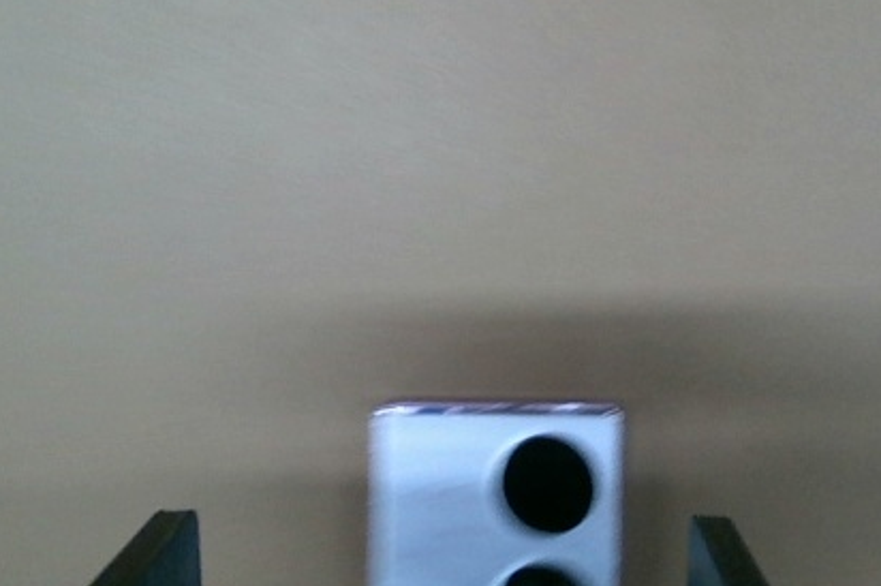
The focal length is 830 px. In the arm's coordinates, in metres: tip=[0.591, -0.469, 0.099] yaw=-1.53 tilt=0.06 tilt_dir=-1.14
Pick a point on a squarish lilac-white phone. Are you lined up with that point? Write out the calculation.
Squarish lilac-white phone: pixel (497, 542)
Where the gripper would land: (448, 417)
Gap right in the picture ≈ 0.014 m
Gap up in the picture ≈ -0.036 m
Picture right, in the arm's axes = (cos(yaw), sin(yaw)) = (cos(-1.53), sin(-1.53)) = (0.041, -0.999)
Picture up, in the arm's axes = (-sin(yaw), cos(yaw)) = (0.999, 0.041)
Move = gap right × picture right + gap up × picture up = 0.014 × (0.041, -0.999) + (-0.036) × (0.999, 0.041) = (-0.035, -0.015) m
Target = tip + move = (0.591, -0.469) + (-0.035, -0.015) = (0.556, -0.484) m
Distance to move = √((-0.035)² + (-0.015)²) = 0.038 m
Lined up (within 0.02 m)? 0.038 ≥ 0.02, so no
